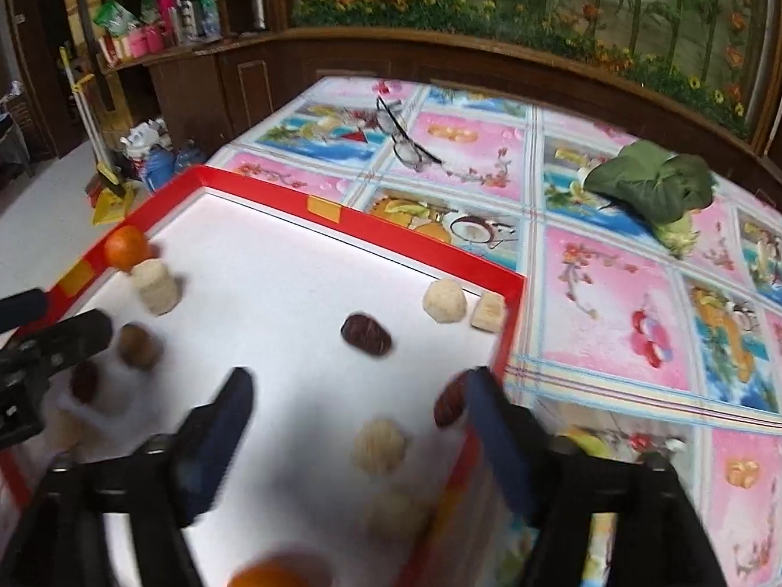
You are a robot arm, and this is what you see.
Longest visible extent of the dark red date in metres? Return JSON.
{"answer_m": 0.027}
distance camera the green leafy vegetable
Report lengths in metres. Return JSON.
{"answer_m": 0.219}
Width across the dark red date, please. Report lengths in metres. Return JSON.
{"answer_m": 0.017}
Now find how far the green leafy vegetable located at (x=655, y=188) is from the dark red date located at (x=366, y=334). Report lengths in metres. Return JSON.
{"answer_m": 0.272}
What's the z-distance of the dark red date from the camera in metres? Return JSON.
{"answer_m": 0.171}
